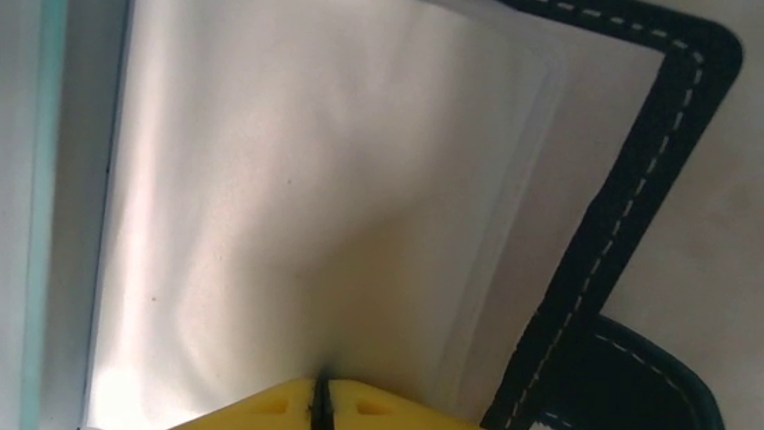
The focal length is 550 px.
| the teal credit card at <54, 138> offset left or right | left: 3.9 cm |
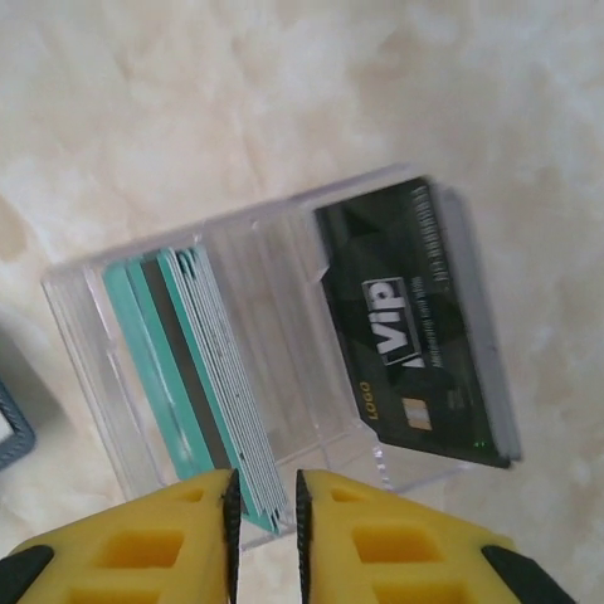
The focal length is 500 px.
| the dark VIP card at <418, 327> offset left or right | right: 4.8 cm |
